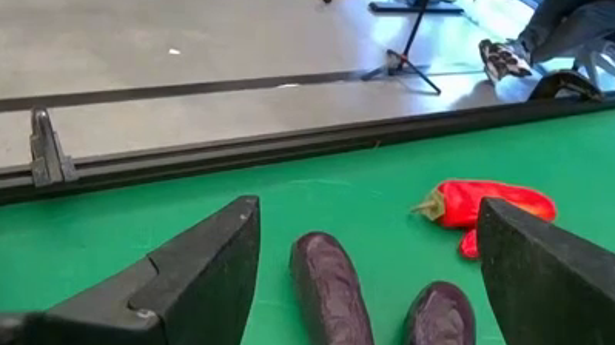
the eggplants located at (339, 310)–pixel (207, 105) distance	151cm
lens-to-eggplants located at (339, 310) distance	29cm
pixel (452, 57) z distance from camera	241cm
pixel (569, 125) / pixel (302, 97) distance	135cm
